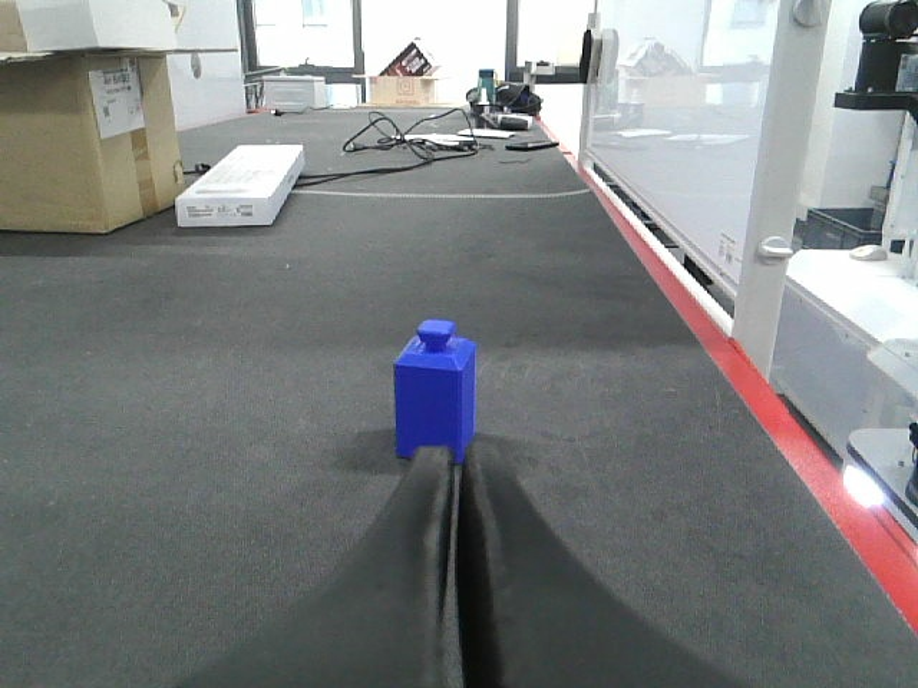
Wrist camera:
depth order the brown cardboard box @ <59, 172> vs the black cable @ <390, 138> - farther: The black cable
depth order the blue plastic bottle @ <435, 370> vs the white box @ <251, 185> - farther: The white box
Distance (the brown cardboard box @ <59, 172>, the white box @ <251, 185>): 269 millimetres
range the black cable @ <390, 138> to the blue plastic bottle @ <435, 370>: 1734 millimetres
